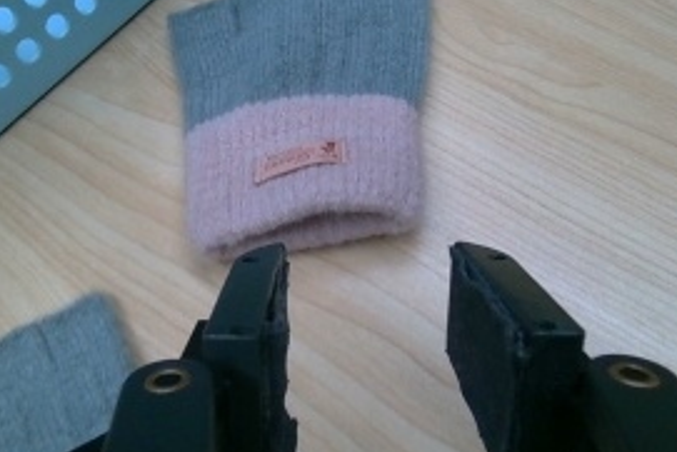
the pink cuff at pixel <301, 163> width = 2.1 inches
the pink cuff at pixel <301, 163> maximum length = 3.1 inches
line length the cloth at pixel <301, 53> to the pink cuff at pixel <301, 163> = 2.2 inches
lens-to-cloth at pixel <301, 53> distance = 8.2 inches
